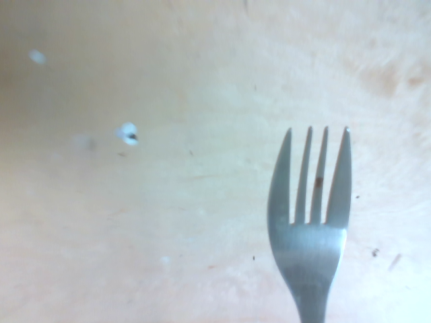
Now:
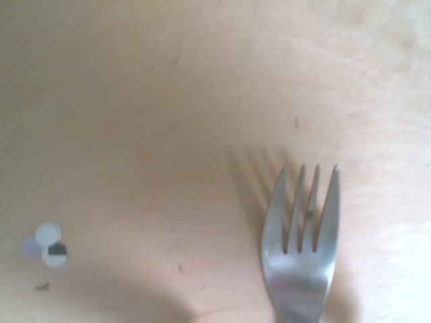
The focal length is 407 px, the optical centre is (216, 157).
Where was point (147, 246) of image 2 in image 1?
[175, 139]
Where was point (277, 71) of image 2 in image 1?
[248, 58]
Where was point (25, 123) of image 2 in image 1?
[123, 72]
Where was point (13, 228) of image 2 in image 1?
[111, 123]
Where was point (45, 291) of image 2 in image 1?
[124, 157]
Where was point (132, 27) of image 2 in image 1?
[179, 31]
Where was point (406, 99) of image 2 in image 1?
[313, 77]
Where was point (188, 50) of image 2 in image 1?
[205, 44]
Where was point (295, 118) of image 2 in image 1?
[256, 81]
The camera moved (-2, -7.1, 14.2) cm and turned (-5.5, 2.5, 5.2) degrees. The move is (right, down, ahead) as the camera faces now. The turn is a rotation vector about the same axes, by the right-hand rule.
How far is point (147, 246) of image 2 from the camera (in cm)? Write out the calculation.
Same point in image 1: (175, 139)
Lens distortion: small
Corrected for the turn = (175, 139) rotated by (5.5, -2.5, -5.2) degrees = (153, 104)
Shift in y = 104 - 246 = -142 px
Pixels from centre = 104 - 157 = -53 px
Depth = (focal length · move down - pixels from centre · move ahead) / shift = (407 · (-7.1) - (-53) · 14.2) / (-142) = (-2889.7 - (-752.6)) / (-142) = -2137.1 / (-142) = 15.0 cm
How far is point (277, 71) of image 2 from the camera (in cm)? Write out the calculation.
Same point in image 1: (248, 58)
Lens distortion: small
Corrected for the turn = (248, 58) rotated by (5.5, -2.5, -5.2) degrees = (220, 14)
Shift in x = 220 - 277 = -57 px
Pixels from centre = 220 - 216 = 4 px
Depth = (focal length · move right - pixels from centre · move ahead) / shift = (407 · (-2) - 4 · 14.2) / (-57) = (-814 - 56.8) / (-57) = -870.8 / (-57) = 15.3 cm
